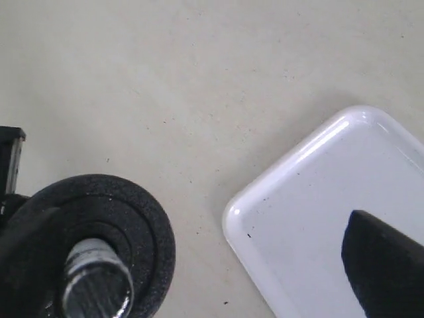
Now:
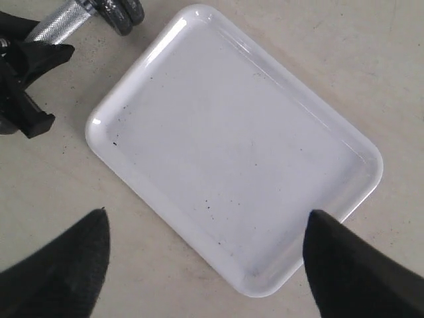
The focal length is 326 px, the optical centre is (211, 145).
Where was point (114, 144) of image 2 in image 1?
[249, 235]
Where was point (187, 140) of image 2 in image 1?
[331, 251]
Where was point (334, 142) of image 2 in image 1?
out of view
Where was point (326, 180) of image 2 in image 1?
out of view
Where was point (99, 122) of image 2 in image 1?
[237, 211]
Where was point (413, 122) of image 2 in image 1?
out of view
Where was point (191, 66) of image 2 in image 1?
[346, 168]
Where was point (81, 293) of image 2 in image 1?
on the gripper
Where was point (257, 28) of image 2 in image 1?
out of view
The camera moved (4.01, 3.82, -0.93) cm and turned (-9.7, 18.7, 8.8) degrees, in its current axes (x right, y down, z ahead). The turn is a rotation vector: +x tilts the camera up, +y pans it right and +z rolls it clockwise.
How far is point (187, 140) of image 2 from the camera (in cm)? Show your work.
In image 1: (331, 251)
Lens distortion: small
Corrected for the turn = (331, 251) rotated by (9.7, -18.7, -8.8) degrees = (227, 178)
Disparity in x = 227 - 187 = 40 px
Pixels from centre = 227 - 211 = 16 px
Depth = (focal length · move right - pixels from centre · move ahead) / disparity = (326 · 4.01 - 16 · (-0.93)) / 40 = (1307.26 - (-14.88)) / 40 = 1322.14 / 40 = 33.1 cm
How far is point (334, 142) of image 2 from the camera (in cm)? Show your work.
In image 1: out of view, so can't triangulate
Estimated depth ≈ 32.1 cm
